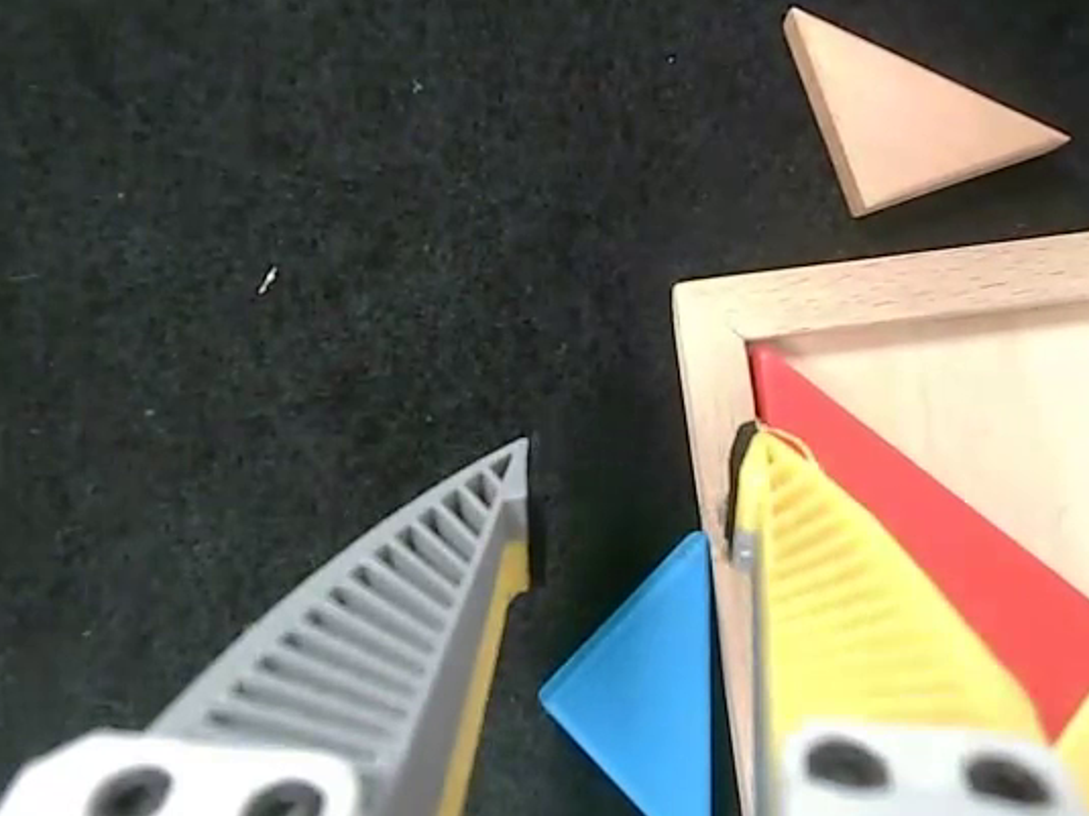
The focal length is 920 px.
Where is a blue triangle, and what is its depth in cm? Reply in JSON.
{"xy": [638, 686], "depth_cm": 13.3}
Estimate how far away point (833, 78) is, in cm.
14.9
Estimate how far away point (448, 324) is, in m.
0.150
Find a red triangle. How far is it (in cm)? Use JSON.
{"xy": [971, 542], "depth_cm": 13.6}
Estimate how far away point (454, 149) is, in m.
0.154
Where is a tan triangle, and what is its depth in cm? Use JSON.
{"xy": [912, 114], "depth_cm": 14.8}
